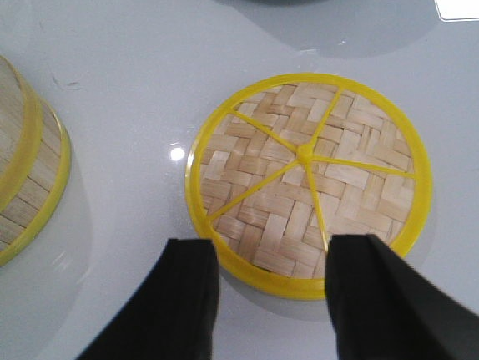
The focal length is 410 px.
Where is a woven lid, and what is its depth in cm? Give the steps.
Position in the image: (306, 157)
Opposite edges: (201, 236), (410, 126)
Apparent span = sqrt((410 - 201)^2 + (236 - 126)^2) = 236 px
True span: about 21.7 cm
Distance = focal length * true span / apparent span = 410 * 21.7 / 236 = 37.7 cm
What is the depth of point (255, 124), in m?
0.387
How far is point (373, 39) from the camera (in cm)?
46.8
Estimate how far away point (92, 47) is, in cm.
48.7
